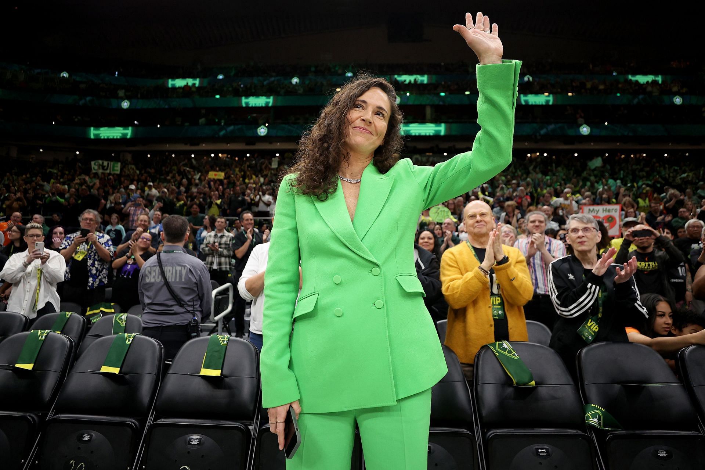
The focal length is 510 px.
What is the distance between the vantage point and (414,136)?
77.3ft

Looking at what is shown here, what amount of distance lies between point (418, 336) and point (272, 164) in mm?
20393

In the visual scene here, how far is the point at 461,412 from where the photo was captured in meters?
2.58

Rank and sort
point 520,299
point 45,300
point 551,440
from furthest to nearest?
1. point 45,300
2. point 520,299
3. point 551,440

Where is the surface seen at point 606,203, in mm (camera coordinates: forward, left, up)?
(11508, -5733, 721)

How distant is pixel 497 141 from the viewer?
131 centimetres

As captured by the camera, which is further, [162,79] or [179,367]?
[162,79]

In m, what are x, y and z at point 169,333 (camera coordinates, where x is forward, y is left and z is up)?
(3.58, 1.29, -0.69)

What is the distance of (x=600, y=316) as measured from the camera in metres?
2.87

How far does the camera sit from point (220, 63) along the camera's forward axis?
2761cm

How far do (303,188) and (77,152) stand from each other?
27.4 meters

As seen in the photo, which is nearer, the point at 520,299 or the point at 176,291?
the point at 520,299

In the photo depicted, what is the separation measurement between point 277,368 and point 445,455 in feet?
5.05

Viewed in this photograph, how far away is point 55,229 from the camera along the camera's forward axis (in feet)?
20.6

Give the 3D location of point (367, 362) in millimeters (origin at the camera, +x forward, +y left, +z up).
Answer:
(1264, -38, -316)

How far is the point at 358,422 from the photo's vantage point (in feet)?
4.21

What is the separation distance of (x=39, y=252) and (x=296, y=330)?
4265mm

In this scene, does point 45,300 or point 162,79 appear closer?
point 45,300

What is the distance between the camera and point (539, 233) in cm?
436

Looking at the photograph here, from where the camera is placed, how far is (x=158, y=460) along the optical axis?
2.49 meters

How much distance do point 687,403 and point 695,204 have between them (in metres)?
10.6

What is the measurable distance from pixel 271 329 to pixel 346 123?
0.61 metres

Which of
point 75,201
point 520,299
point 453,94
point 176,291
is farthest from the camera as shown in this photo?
point 453,94
